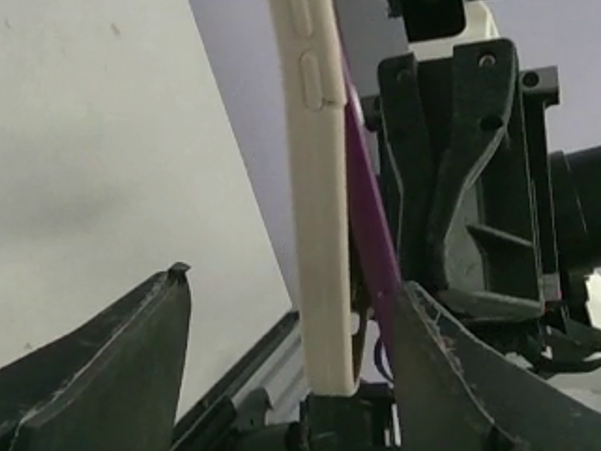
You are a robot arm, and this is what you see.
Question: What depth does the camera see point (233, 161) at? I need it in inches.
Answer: roughly 31.4 inches

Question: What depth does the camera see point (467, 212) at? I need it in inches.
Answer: roughly 9.0 inches

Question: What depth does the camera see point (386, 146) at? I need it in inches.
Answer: roughly 9.8 inches

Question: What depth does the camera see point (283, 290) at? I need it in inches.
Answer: roughly 32.7 inches

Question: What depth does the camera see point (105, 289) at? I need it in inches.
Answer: roughly 20.7 inches

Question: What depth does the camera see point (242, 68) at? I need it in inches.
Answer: roughly 33.1 inches

